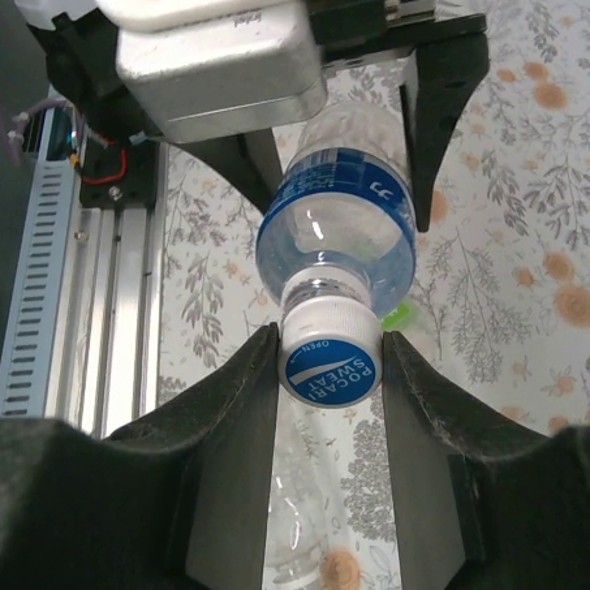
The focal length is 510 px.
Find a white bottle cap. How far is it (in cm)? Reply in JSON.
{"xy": [330, 345], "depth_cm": 13.7}
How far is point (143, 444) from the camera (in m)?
0.067
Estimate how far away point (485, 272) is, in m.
0.486
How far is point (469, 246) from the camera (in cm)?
49.7
